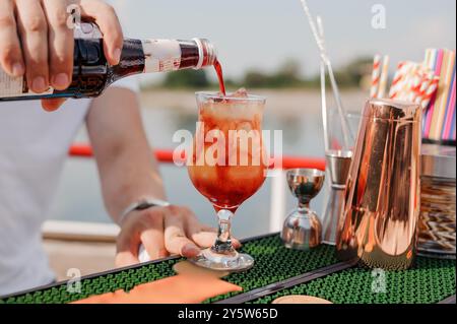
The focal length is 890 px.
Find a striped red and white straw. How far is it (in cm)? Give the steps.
Location: (375, 76)
Endpoints: (373, 96), (378, 54)
Apparent size = sqrt((378 - 373)**2 + (96 - 54)**2) = 42 px
Real size ~ 5.4 cm
Distance = focal length * real size / apparent size = 890 * 5.4 / 42 = 114.4 cm
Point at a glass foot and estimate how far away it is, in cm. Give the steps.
Location: (223, 261)
Endpoints: (189, 259), (253, 262)
Apparent size = sqrt((253 - 189)**2 + (262 - 259)**2) = 64 px
Real size ~ 6.6 cm
Distance = focal length * real size / apparent size = 890 * 6.6 / 64 = 91.8 cm
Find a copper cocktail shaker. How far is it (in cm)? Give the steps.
Location: (383, 187)
Endpoints: (373, 266), (393, 102)
Apparent size = sqrt((393 - 373)**2 + (266 - 102)**2) = 165 px
Real size ~ 17.5 cm
Distance = focal length * real size / apparent size = 890 * 17.5 / 165 = 94.4 cm
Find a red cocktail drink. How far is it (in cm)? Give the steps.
Location: (226, 166)
Endpoints: (222, 269), (233, 94)
Apparent size = sqrt((233 - 222)**2 + (269 - 94)**2) = 175 px
Real size ~ 18.1 cm
Distance = focal length * real size / apparent size = 890 * 18.1 / 175 = 92.1 cm
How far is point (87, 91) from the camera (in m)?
0.91
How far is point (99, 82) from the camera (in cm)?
91.6
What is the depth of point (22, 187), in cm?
126.1
